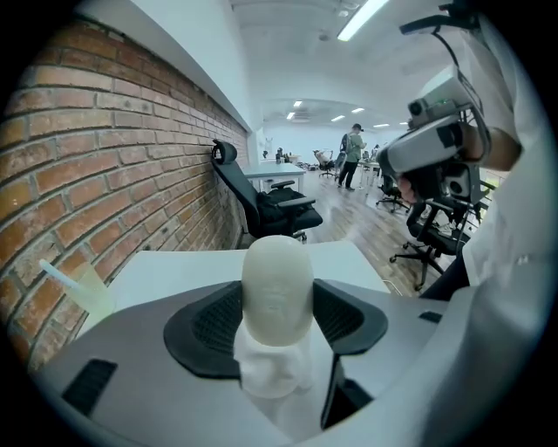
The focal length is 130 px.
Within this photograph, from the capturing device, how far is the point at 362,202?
247.1 cm

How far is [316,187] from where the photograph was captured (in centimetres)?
345.1

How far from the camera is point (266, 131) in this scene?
486.4 cm

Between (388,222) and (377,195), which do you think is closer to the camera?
(388,222)

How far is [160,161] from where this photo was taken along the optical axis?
0.37 metres

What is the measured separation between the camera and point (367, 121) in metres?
3.89

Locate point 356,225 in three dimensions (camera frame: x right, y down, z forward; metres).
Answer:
(1.144, 0.070, 1.736)

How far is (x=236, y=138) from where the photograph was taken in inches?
59.16

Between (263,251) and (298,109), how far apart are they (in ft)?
19.88

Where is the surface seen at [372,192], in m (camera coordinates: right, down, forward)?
(2.557, -0.761, 3.027)

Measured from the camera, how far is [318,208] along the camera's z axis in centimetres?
229.3

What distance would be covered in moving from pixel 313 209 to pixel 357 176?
13.786 feet

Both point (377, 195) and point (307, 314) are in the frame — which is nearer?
point (307, 314)

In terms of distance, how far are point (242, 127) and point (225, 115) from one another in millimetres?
941

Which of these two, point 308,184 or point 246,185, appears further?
point 308,184

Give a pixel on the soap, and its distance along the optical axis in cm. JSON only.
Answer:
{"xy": [277, 282], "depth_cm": 8.6}

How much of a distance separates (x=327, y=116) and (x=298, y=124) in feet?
4.12

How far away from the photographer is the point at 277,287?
0.09m
